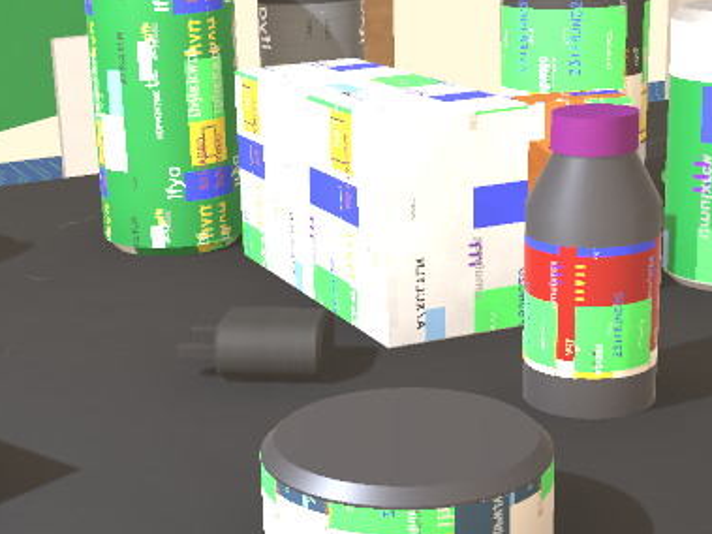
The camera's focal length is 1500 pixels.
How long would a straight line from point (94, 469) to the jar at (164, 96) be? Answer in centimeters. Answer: about 28.7 centimeters
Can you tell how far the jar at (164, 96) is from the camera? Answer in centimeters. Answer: about 74.8 centimeters
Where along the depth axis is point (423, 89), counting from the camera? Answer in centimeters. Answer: about 66.5 centimeters
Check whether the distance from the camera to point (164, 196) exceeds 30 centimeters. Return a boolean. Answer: true
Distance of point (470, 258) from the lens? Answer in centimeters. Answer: about 62.6 centimeters
